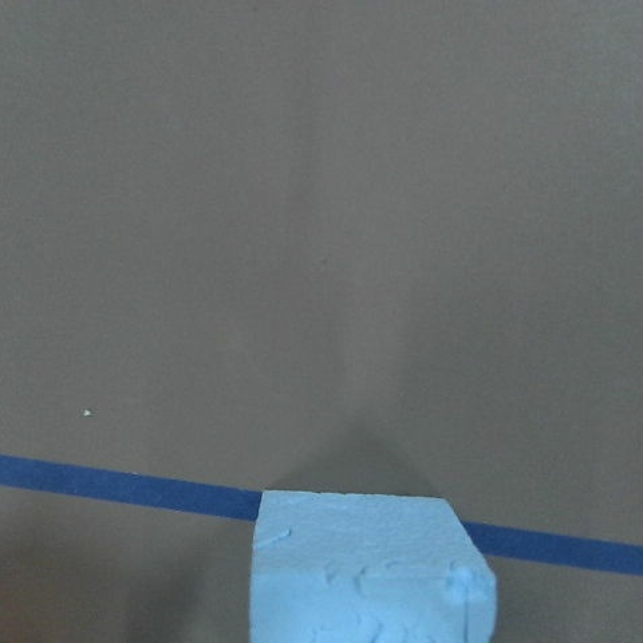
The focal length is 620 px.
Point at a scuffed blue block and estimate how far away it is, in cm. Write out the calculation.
Position in the image: (351, 568)
Edges: (252, 567), (488, 567)
Size in pixels = 488 − 252 = 236 px
True size ≈ 5.6 cm
Depth = focal length × true size / size in pixels = 620 × 5.6 / 236 = 14.7 cm
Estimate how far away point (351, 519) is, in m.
0.176
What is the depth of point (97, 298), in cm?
19.8
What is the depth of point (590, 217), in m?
0.195
